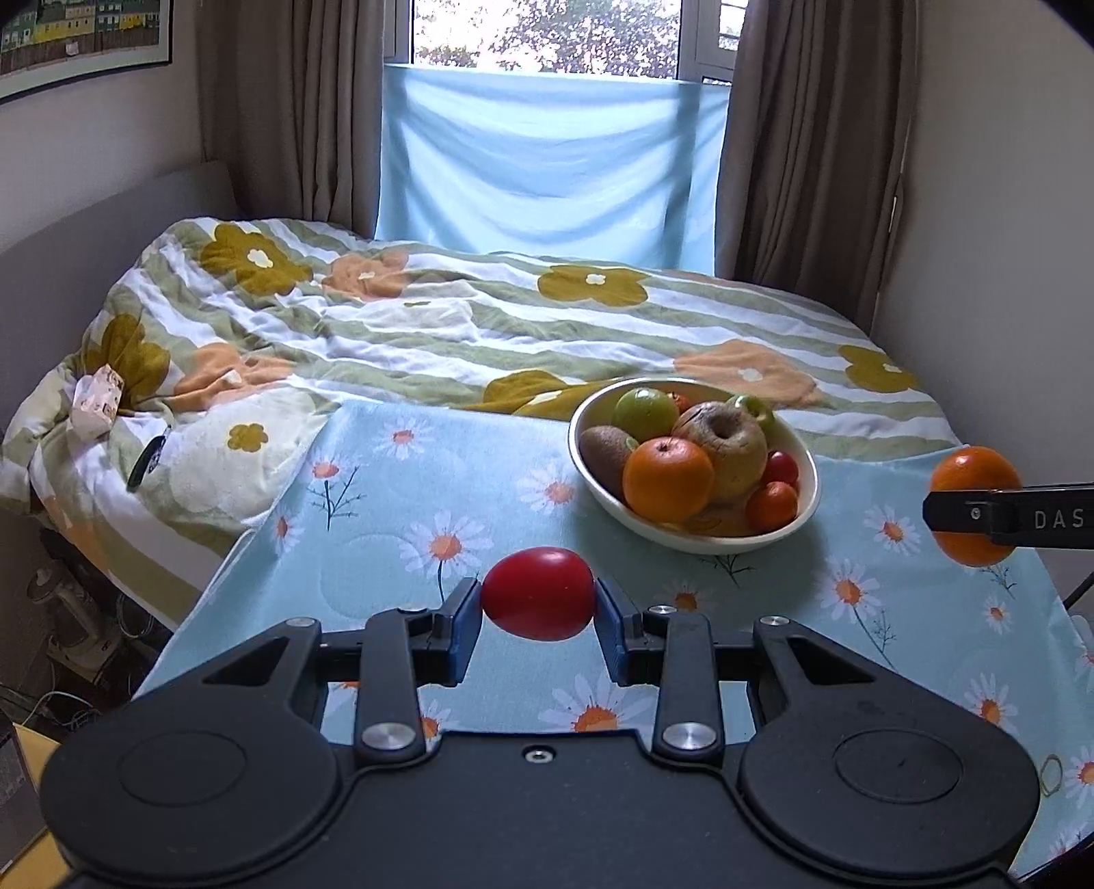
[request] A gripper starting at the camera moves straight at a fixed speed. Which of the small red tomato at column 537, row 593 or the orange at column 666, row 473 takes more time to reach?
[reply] the orange
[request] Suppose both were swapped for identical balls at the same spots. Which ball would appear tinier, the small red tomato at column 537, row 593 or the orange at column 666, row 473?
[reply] the orange
